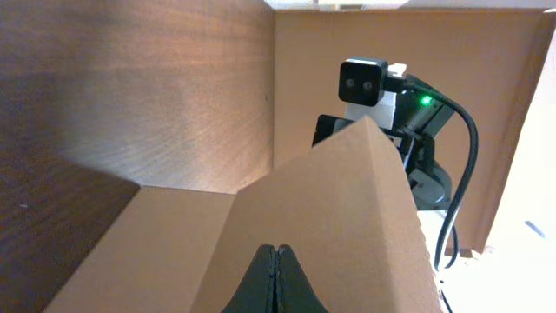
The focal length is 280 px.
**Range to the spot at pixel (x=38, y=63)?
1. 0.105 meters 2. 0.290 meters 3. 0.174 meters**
3.

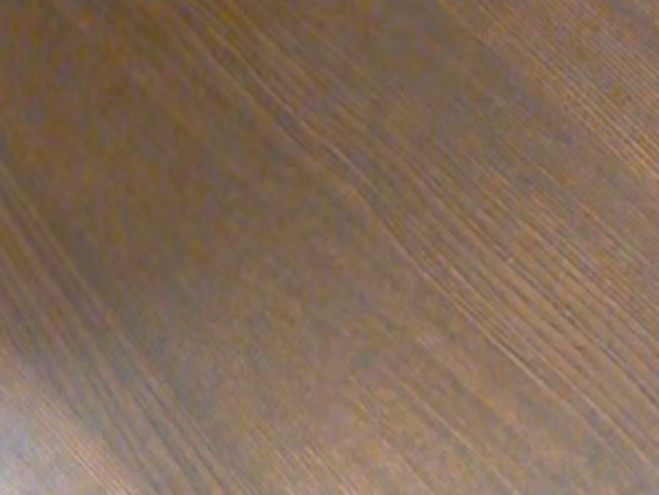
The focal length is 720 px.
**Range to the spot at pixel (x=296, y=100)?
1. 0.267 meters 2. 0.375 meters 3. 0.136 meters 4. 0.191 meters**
2.

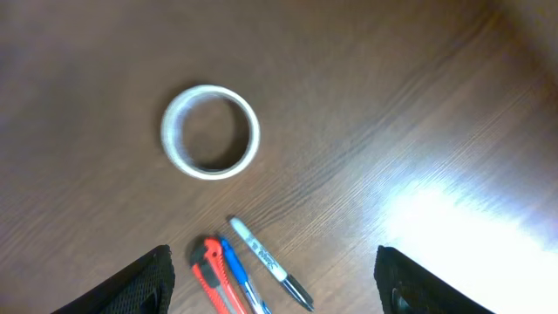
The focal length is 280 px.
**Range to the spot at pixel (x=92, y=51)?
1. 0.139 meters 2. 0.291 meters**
2.

